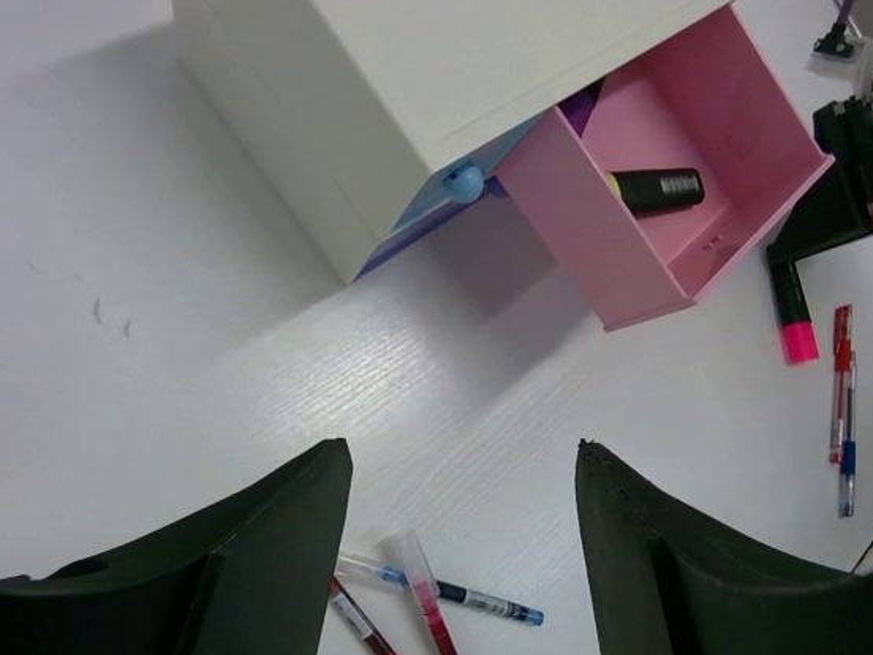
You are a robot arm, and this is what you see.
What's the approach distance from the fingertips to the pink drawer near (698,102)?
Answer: 301 mm.
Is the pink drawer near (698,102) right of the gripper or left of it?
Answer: Right for the pink drawer near (698,102).
